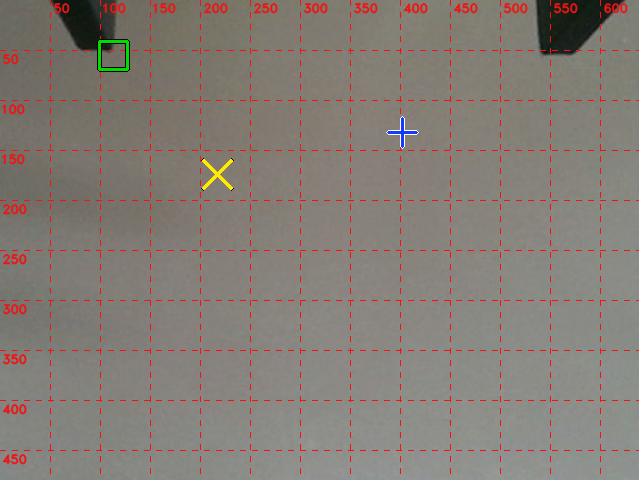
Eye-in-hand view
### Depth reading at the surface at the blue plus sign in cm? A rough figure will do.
68 cm

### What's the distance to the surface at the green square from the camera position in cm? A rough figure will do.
64 cm

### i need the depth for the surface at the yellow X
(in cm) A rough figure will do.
63 cm

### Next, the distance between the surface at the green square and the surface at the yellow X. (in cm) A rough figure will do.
15 cm

